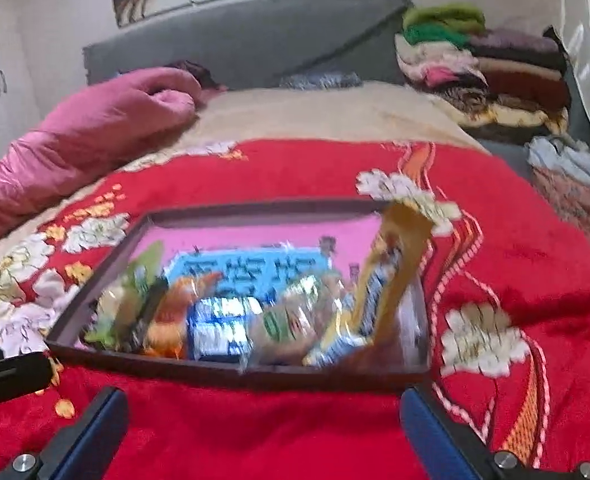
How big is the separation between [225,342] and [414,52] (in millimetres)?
1833

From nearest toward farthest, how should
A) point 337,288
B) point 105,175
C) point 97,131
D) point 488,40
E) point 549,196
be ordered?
point 337,288
point 97,131
point 105,175
point 549,196
point 488,40

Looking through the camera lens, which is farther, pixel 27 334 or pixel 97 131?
pixel 97 131

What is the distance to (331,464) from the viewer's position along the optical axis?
0.552ft

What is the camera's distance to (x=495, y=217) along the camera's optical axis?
0.366 m

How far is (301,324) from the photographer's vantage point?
0.693 feet

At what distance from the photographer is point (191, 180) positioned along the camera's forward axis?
0.567 metres

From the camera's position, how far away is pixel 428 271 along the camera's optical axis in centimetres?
28.9

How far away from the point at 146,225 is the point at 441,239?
35.0 cm

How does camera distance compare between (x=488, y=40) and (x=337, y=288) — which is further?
(x=488, y=40)

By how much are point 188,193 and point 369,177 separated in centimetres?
28.2

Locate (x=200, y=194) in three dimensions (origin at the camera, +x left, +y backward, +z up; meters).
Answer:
(0.145, -0.518, 0.073)

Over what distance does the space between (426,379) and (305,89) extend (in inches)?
68.55

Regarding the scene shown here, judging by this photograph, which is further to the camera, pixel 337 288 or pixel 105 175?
pixel 105 175

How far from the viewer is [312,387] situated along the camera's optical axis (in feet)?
0.642

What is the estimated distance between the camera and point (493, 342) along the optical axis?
9.57 inches

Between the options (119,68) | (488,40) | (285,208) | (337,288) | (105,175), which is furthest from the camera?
(119,68)

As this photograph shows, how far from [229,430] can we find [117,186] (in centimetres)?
55.1

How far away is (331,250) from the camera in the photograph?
1.133 feet

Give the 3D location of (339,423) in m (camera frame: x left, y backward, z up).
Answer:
(-0.029, -0.185, -0.109)

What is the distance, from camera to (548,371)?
0.186 meters

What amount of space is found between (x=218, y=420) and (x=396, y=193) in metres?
0.384

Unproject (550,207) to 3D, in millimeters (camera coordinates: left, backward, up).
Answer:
(-367, -393, 62)
